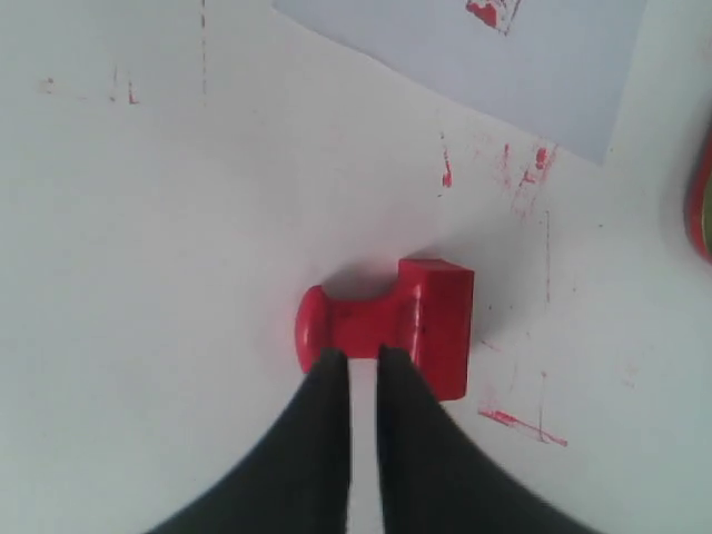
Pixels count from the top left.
which one closer to camera, pixel x=85, y=151 or the red stamp @ x=421, y=324?
Answer:
Pixel x=85, y=151
How far back from the lens is pixel x=526, y=353? A rough figure will do. Say it as you would aloud.
Answer:
Two hundred eleven millimetres
Find out if pixel x=56, y=454 is farther than 100 millimetres from the camera
(Y/N)
Answer:
Y
the depth at pixel x=576, y=19? A rough figure will do. Say it as you would aloud.
Answer:
Two hundred four millimetres
What's the additional depth of pixel x=312, y=35 compared with pixel x=43, y=306? A rough figure will do. Say it as you would aloud.
Answer:
Twenty-three millimetres
How far back from the lens is pixel x=197, y=107? A rough figure will do. Say it as you would aloud.
Answer:
One hundred forty-nine millimetres
